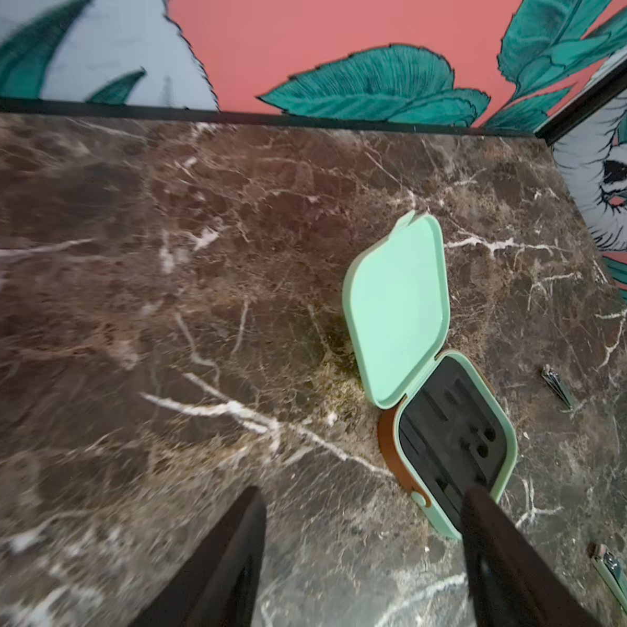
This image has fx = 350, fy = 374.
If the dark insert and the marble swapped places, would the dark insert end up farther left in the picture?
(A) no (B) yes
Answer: B
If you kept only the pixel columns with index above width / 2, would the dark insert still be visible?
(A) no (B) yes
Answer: B
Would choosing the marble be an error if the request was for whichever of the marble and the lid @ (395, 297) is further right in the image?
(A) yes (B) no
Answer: A
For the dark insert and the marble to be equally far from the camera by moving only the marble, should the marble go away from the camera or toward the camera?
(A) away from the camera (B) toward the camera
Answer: A
